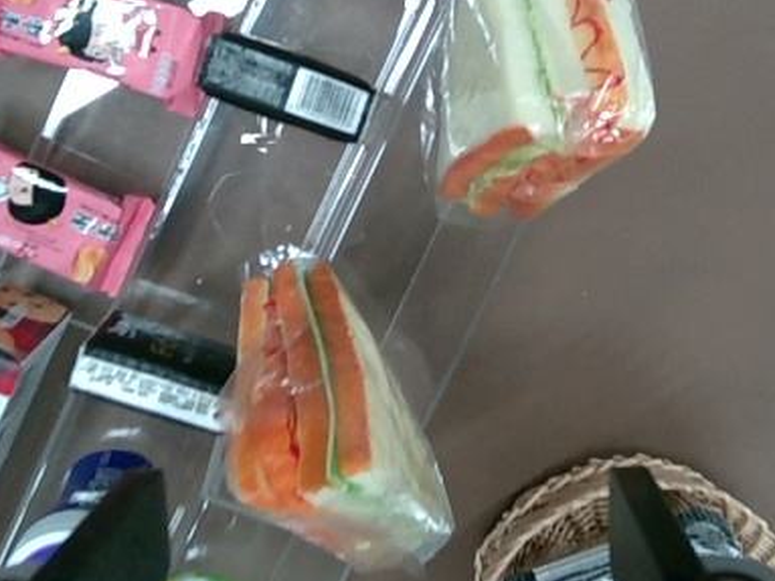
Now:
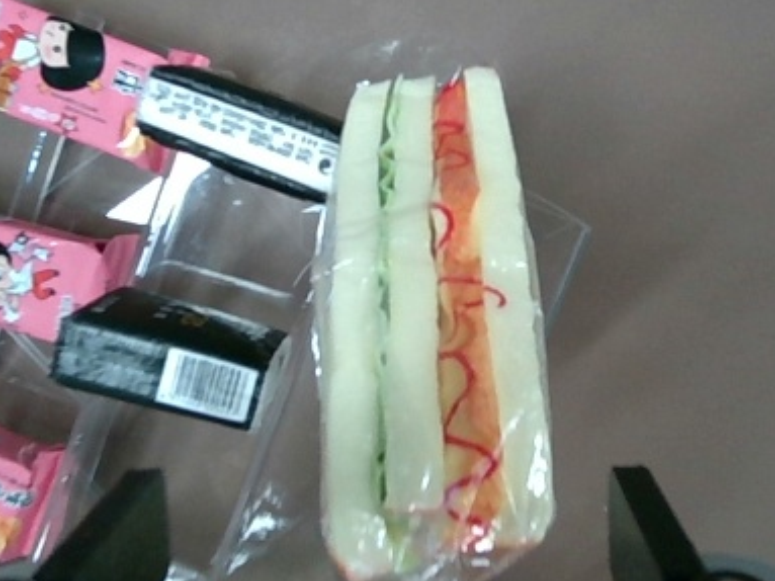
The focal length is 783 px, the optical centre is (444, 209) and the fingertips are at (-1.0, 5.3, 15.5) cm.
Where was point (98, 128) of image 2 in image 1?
out of view
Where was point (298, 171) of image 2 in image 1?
out of view
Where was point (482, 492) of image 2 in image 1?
[613, 93]
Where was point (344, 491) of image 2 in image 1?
[521, 87]
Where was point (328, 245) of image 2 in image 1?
out of view
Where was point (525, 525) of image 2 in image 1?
[641, 115]
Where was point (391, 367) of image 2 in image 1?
[541, 24]
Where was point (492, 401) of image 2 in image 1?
[614, 46]
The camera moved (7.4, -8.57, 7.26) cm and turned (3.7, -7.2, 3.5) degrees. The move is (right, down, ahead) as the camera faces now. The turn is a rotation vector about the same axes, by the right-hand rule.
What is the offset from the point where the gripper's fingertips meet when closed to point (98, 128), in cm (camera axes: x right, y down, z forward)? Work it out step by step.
Match in image 1: out of view, so can't triangulate
Depth by eye ≈ 34.3 cm
Right of the camera ≈ -15.3 cm
Down from the camera ≈ -3.6 cm
Offset = (right, down, depth) − fingertips = (-15.3, -3.6, 34.3) − (-1.0, 5.3, 15.5) = (-14.3, -8.9, 18.8) cm
Between the fingers? no
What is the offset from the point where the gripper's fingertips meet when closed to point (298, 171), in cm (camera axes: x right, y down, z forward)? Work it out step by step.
Match in image 1: out of view, so can't triangulate
Depth by eye ≈ 26.9 cm
Right of the camera = (x − centre x) × depth ÷ focal length = (298 − 444) × 26.9 ÷ 783 = -5.0 cm
Down from the camera = (y − centre y) × depth ÷ focal length = (171 − 209) × 26.9 ÷ 783 = -1.3 cm
Offset = (right, down, depth) − fingertips = (-5.0, -1.3, 26.9) − (-1.0, 5.3, 15.5) = (-4.0, -6.6, 11.4) cm
Between the fingers? no
